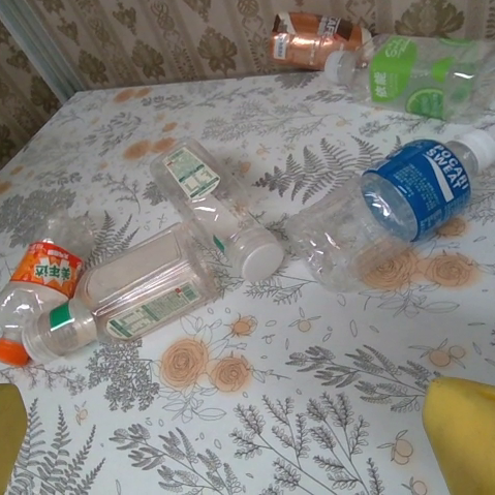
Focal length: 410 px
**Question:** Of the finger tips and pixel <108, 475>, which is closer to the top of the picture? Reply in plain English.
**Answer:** The finger tips are closer to the top edge than pixel <108, 475>.

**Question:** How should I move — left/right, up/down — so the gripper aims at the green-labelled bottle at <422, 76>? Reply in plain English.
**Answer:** Getting the TCP in line with the green-labelled bottle at <422, 76> takes 17.9cm to the right and 5.8cm up.

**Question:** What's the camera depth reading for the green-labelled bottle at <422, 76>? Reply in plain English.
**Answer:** From where the picture was taken, the green-labelled bottle at <422, 76> is about 34.9cm away.

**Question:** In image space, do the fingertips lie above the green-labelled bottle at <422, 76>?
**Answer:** No.

